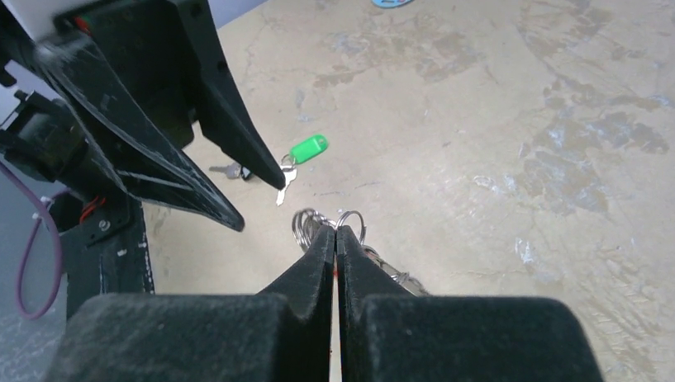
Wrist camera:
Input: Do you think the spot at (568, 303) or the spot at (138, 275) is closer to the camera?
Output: the spot at (568, 303)
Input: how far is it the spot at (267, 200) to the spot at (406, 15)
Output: approximately 340 millimetres
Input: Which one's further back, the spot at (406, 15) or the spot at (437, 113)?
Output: the spot at (406, 15)
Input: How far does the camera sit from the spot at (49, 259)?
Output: approximately 470 millimetres
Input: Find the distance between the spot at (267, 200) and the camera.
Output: approximately 424 millimetres
